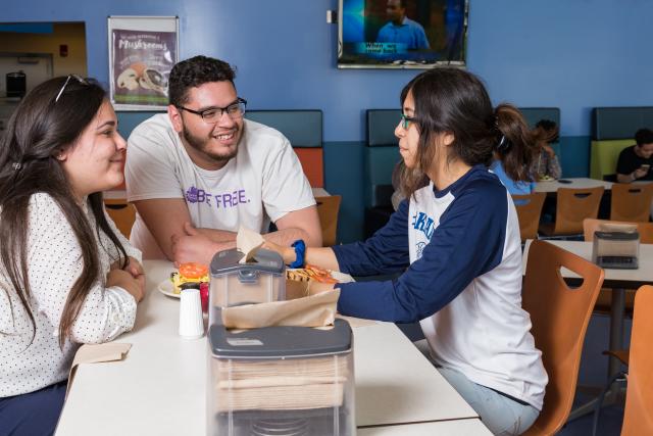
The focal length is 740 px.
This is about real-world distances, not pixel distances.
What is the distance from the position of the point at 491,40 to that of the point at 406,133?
17.7ft

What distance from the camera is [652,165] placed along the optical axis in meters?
6.98

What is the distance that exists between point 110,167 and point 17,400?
0.63 metres

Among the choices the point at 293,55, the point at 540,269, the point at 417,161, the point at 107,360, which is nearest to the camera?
the point at 107,360

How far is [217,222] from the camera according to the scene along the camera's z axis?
9.25ft

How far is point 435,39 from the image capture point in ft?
22.2

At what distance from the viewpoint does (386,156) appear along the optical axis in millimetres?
6676

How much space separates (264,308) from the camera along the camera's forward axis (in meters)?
1.17

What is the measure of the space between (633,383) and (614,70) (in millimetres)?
6276

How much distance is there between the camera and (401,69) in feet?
22.3

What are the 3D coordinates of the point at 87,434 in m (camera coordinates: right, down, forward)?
(-0.42, 0.38, 1.29)

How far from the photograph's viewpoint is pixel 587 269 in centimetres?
213

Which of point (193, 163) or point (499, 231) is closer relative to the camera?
point (499, 231)

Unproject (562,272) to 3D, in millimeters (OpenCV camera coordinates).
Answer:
(905, 207, 2840)

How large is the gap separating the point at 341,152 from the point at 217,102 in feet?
13.8

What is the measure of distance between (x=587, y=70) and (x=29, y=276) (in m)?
6.64

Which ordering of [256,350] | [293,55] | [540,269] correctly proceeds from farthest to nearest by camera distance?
[293,55] > [540,269] > [256,350]

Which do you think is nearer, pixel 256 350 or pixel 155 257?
pixel 256 350

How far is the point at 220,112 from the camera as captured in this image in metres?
2.63

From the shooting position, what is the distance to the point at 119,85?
6.31 m

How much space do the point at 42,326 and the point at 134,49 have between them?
4.88 metres

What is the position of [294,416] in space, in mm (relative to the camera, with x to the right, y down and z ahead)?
(-50, 308, 1154)

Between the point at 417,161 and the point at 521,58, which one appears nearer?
the point at 417,161
